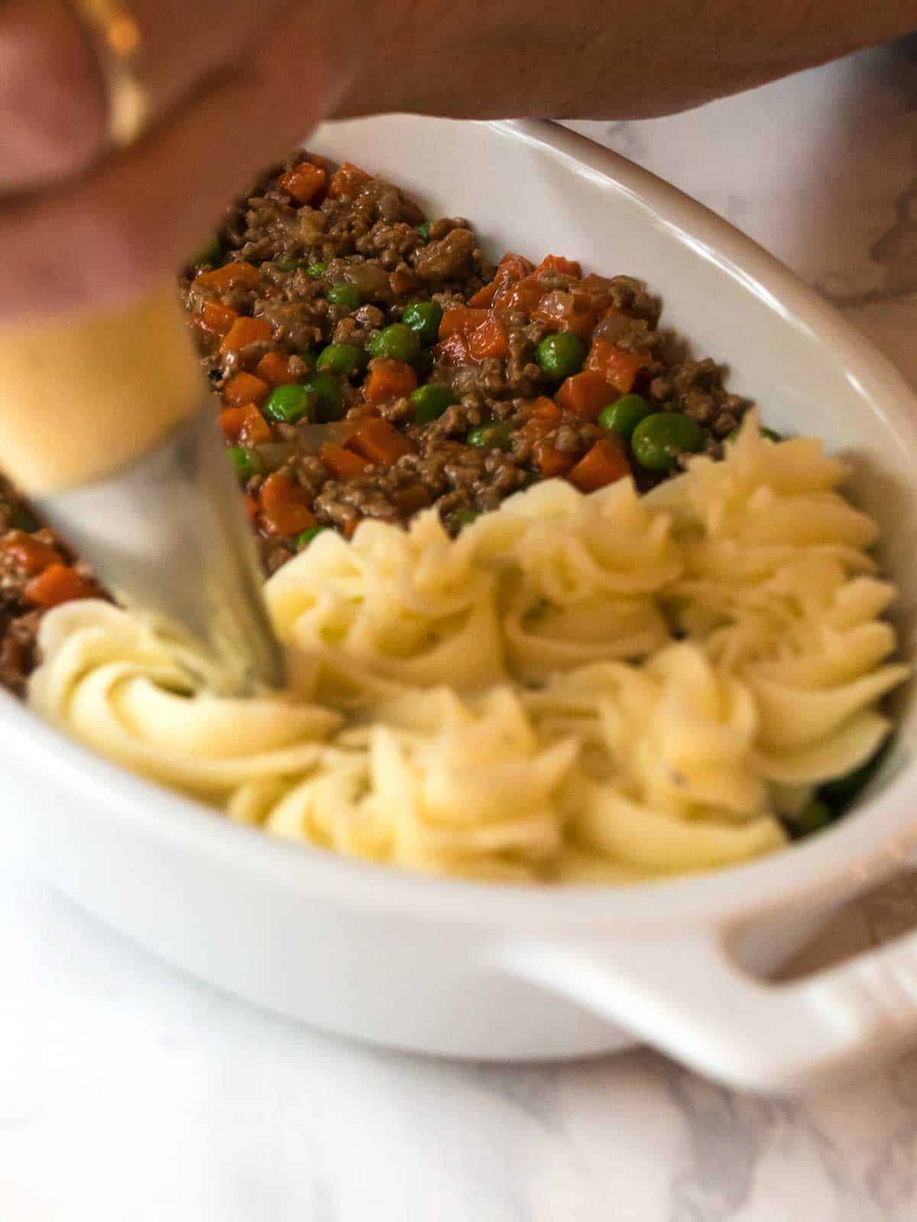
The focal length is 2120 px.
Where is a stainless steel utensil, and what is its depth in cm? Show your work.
Position in the image: (179, 555)
Endpoints: (130, 464), (257, 687)
Apparent size = √((257 - 130)² + (687 - 464)²) = 257 px
Real size ≈ 3.7 cm
Depth = focal length · real size / apparent size = 2120 · 3.7 / 257 = 30.5 cm
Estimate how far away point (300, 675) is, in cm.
33.4
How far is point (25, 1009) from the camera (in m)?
0.343
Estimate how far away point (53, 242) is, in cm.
24.1
